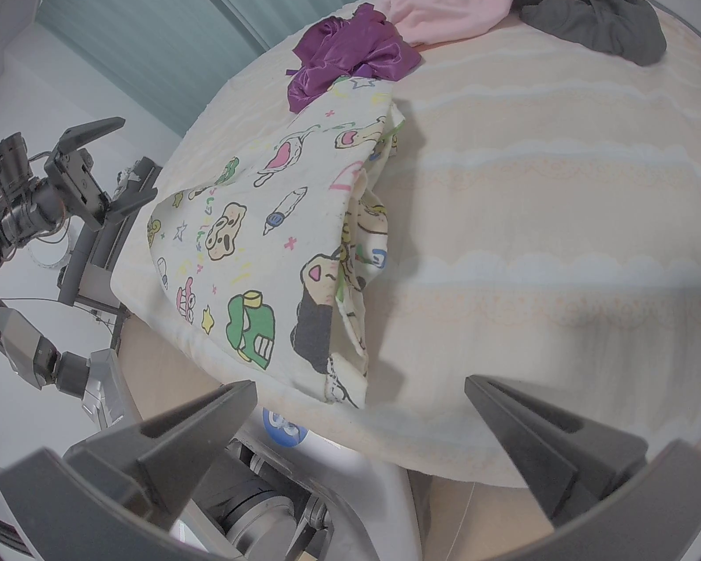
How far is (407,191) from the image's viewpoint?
13.9cm

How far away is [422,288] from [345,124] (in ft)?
0.399

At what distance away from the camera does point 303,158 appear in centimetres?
14.1

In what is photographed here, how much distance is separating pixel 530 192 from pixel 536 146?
0.131 feet

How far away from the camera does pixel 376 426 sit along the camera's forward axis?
0.106 meters

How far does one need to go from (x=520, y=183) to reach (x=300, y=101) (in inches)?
10.31

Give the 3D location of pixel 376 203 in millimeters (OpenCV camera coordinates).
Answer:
(15, -43, 123)

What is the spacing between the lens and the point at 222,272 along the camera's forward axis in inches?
5.79

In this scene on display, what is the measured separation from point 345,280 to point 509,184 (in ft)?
0.354

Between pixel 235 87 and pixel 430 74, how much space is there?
1.047 meters

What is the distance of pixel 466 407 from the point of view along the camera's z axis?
3.50 inches

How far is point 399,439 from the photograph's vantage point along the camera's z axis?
9.9 cm

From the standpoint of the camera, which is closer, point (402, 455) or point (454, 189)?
point (402, 455)

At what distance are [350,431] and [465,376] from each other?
0.068 metres

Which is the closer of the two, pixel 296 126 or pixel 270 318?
pixel 270 318

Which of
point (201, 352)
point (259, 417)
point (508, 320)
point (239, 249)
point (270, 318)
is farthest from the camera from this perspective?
point (259, 417)

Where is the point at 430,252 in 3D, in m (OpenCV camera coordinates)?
(0.043, -0.015, 0.120)

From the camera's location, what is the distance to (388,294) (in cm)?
12.4

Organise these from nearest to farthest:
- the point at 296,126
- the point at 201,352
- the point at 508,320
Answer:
the point at 508,320 → the point at 296,126 → the point at 201,352

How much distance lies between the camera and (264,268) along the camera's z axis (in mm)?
123

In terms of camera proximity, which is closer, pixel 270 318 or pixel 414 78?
pixel 270 318

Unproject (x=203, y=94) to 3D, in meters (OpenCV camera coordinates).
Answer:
(-1.307, -1.609, 1.416)

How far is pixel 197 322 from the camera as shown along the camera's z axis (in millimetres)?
162
